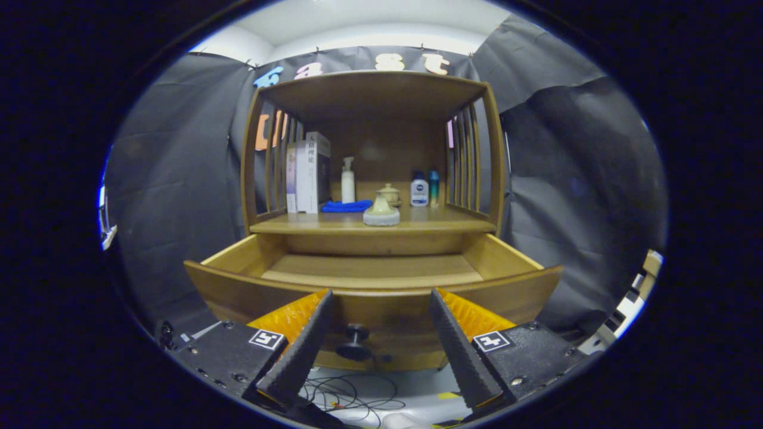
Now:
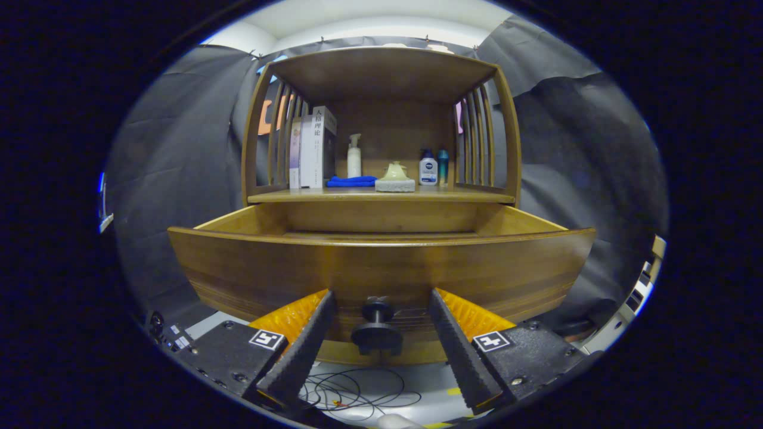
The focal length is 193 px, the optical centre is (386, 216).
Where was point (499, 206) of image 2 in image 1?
[481, 233]
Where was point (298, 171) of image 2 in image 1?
[295, 197]
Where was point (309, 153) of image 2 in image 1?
[304, 180]
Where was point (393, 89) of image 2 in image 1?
[384, 110]
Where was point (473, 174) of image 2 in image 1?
[461, 196]
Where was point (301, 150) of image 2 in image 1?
[296, 176]
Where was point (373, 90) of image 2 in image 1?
[364, 112]
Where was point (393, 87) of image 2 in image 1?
[383, 109]
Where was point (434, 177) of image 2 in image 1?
[425, 199]
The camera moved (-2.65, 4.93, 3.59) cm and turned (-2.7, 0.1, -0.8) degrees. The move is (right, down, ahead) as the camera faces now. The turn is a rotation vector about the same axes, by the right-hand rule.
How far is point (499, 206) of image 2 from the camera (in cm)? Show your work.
In image 1: (481, 233)
Lens distortion: too large to triangulate
Depth by eye ≈ 34.3 cm
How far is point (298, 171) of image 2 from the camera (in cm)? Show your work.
In image 1: (295, 197)
Lens distortion: too large to triangulate
Depth by eye ≈ 51.1 cm
